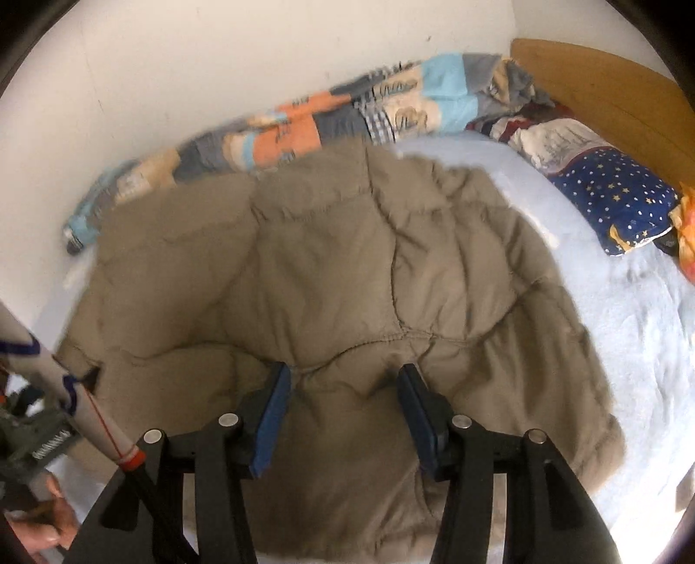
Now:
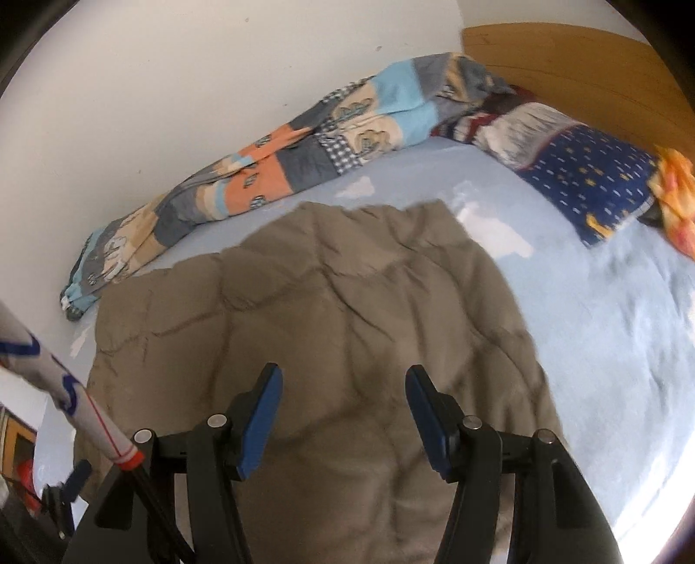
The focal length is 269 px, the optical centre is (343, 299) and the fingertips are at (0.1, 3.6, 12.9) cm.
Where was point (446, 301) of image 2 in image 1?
[491, 249]
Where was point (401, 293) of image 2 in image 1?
[448, 234]
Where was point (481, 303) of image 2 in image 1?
[523, 257]
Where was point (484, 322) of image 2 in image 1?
[527, 272]
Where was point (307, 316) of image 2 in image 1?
[353, 231]
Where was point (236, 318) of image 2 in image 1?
[267, 228]
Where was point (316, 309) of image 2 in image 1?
[364, 226]
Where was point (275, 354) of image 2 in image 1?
[312, 264]
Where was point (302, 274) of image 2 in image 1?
[350, 193]
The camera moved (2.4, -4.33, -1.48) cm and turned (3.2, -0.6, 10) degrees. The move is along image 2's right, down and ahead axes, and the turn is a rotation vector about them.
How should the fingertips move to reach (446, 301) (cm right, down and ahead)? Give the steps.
Same point in image 1: (491, 249)
Lens distortion: too large to triangulate
Depth ~ 16.9 cm
Right of the camera ~ 6.8 cm
Down from the camera ~ 0.1 cm
Offset = (right, down, depth) - fingertips = (6.8, 0.1, 16.9) - (0.1, 3.6, 12.9) = (6.7, -3.5, 4.0) cm
Between the fingers? no
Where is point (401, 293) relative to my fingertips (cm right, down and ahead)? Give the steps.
Same point in image 1: (448, 234)
Lens distortion: too large to triangulate
Depth ~ 18.1 cm
Right of the camera = (x - centre x) * depth / focal length = (401 - 343) * 18.1 / 269 = 3.9 cm
Down from the camera = (y - centre y) * depth / focal length = (293 - 299) * 18.1 / 269 = -0.4 cm
Offset = (right, down, depth) - fingertips = (3.9, -0.4, 18.1) - (0.1, 3.6, 12.9) = (3.8, -4.0, 5.2) cm
Between the fingers? no
